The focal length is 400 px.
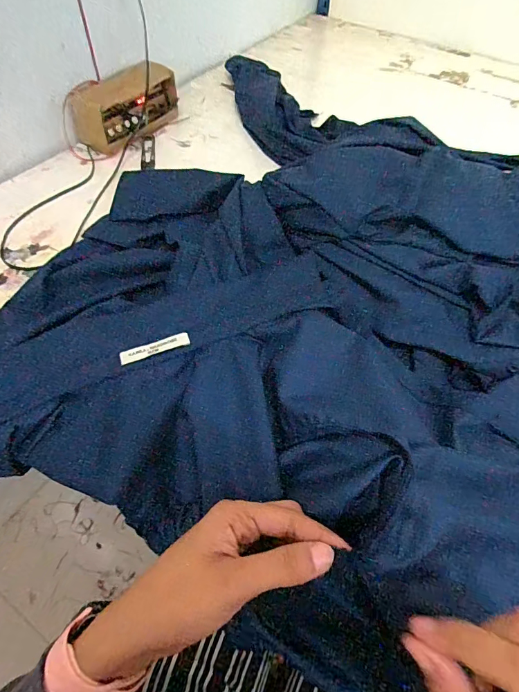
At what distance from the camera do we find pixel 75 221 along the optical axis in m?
0.568

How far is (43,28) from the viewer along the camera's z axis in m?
0.576

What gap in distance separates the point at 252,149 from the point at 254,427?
0.541 meters

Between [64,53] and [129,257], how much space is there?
1.251 ft

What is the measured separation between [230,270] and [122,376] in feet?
0.534

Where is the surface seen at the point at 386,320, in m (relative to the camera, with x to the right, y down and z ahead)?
(0.137, -0.028, 0.430)

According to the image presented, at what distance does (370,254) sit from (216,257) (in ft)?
0.569

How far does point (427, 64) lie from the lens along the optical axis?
35.97 inches

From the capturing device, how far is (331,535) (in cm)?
24.3

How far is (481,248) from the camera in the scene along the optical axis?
45.4 cm

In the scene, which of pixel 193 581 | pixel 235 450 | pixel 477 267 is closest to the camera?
pixel 193 581

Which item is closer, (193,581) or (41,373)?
(193,581)

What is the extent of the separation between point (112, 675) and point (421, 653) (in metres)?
0.167

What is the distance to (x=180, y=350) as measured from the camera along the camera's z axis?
394 mm

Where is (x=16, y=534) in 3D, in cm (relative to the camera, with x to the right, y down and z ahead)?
(-61.1, 47.5, 100.7)

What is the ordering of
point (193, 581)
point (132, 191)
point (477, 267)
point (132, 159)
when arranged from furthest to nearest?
point (132, 159)
point (132, 191)
point (477, 267)
point (193, 581)

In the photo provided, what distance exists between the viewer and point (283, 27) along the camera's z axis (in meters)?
0.992

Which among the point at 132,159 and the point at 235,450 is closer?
the point at 235,450

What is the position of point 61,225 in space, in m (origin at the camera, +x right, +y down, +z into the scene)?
(-0.281, -0.170, 0.566)

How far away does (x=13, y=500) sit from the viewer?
1.016m

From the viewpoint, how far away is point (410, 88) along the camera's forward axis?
82.6 centimetres

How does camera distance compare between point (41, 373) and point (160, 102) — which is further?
point (160, 102)

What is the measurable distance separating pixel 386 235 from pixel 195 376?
0.859 feet
